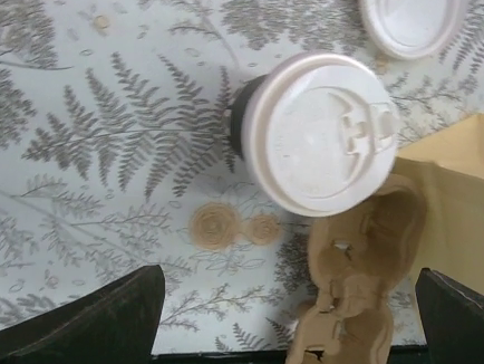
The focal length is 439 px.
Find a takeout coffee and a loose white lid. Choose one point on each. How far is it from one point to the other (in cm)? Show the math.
Takeout coffee: at (315, 134), depth ≈ 23.0 cm
Loose white lid: at (409, 0), depth ≈ 34.0 cm
Difference across the image ≈ 15.1 cm
Depth difference = 34.0 - 23.0 = 11.0 cm
Distance = sqrt(difference across the image^2 + depth difference^2) = sqrt(15.1^2 + 11.0^2) = 18.7 cm
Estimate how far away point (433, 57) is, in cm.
37.8
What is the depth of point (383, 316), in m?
0.394
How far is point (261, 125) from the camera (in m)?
0.219
